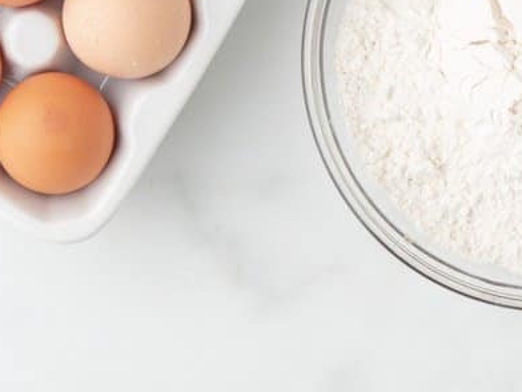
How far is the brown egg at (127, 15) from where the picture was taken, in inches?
28.1 inches
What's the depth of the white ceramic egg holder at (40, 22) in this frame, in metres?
0.747 metres
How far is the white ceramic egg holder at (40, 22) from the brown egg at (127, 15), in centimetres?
4.7 centimetres
